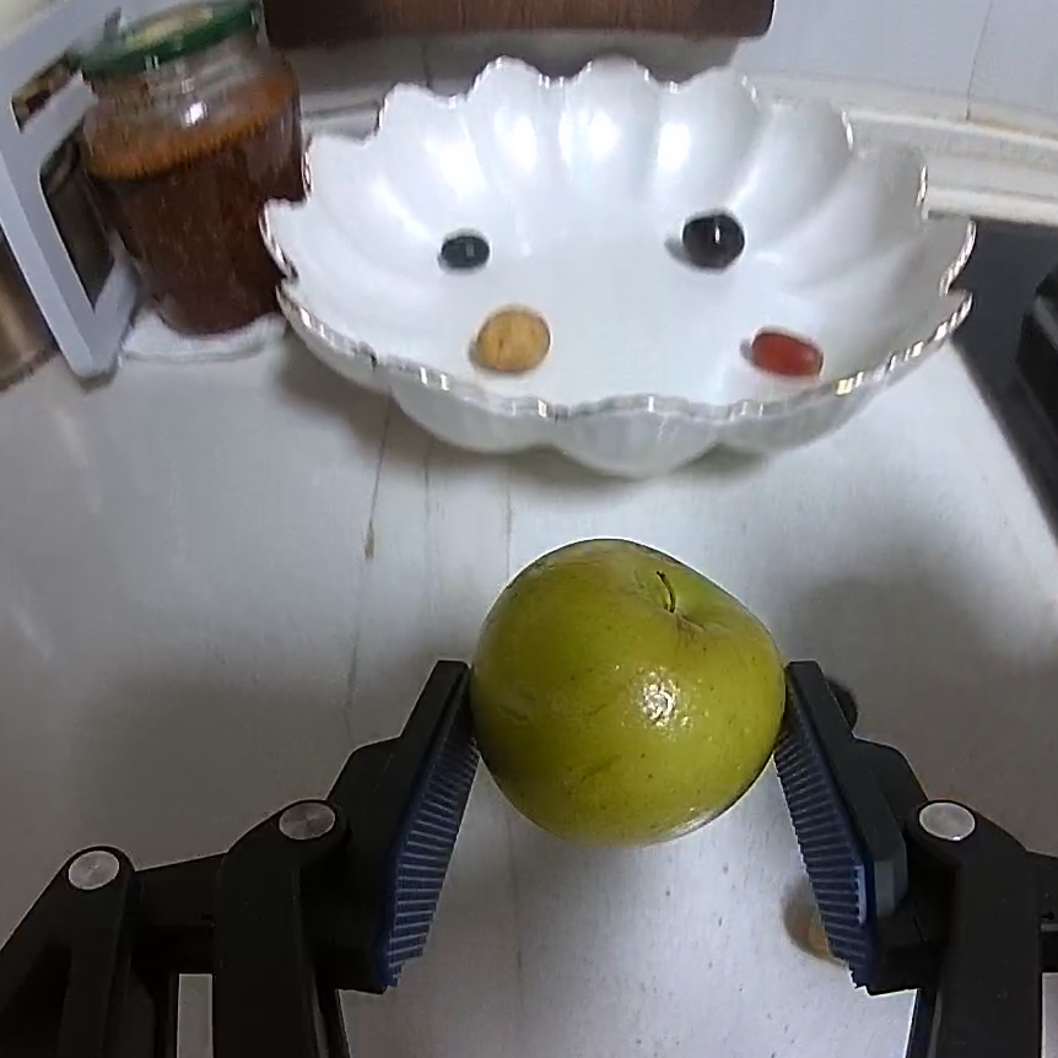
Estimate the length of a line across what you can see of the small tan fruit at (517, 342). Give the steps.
True size ≈ 2.8 cm
Edge pixels: (477, 329), (547, 352)
Size in pixels = sqrt((547 - 477)^2 + (352 - 329)^2) = 74 px
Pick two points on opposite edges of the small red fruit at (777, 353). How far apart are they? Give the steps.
True size ≈ 3.0 cm
Edge pixels: (749, 348), (822, 362)
Size in pixels = sqrt((822 - 749)^2 + (362 - 348)^2) = 74 px
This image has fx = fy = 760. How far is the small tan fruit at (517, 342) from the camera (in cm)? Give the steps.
Distance from the camera = focal length * true size / size in pixels = 760 * 2.8 / 74 = 28.8 cm
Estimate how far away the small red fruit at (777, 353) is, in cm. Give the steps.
Distance from the camera = focal length * true size / size in pixels = 760 * 3.0 / 74 = 30.8 cm
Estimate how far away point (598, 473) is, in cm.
27.2
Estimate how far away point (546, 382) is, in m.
0.288
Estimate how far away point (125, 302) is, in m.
0.308
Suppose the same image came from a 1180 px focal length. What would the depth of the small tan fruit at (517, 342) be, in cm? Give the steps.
Distance from the camera = focal length * true size / size in pixels = 1180 * 2.8 / 74 = 44.6 cm
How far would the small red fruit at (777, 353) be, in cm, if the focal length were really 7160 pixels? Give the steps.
Distance from the camera = focal length * true size / size in pixels = 7160 * 3.0 / 74 = 290.3 cm
